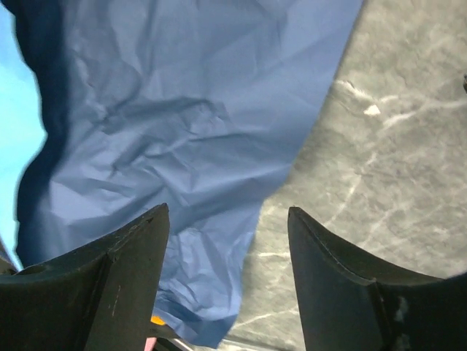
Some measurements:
Moving straight along its axis, the tool tip reaches the level of the blue paper at pixel [184, 83] after 12.3 centimeters.
The off-center distance of the blue paper at pixel [184, 83] from the gripper centerline is 3.6 centimeters to the left.
